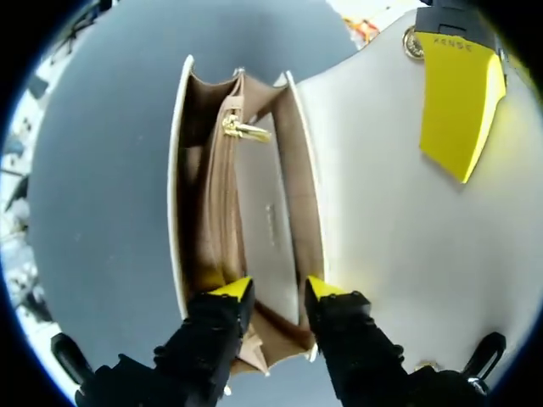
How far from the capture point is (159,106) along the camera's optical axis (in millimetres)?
148

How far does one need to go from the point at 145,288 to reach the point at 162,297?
2.2cm

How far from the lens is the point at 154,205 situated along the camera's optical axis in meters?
0.154

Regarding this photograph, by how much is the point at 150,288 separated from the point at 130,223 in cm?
7.4

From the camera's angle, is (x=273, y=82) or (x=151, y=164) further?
(x=273, y=82)

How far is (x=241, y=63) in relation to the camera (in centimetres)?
19.0

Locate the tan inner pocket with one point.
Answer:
[225, 203]

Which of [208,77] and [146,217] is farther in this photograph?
[208,77]

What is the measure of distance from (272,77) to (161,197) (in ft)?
0.724

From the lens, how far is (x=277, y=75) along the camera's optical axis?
0.216 metres

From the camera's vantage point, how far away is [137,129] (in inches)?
5.44

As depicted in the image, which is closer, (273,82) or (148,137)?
(148,137)

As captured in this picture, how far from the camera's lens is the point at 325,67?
26.3 centimetres

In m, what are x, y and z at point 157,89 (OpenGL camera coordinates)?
(-0.147, 0.146, -0.143)

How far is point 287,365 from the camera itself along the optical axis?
9.00 inches

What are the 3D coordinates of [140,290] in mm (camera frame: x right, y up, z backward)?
(-153, -88, -141)

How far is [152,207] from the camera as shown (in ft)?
0.500
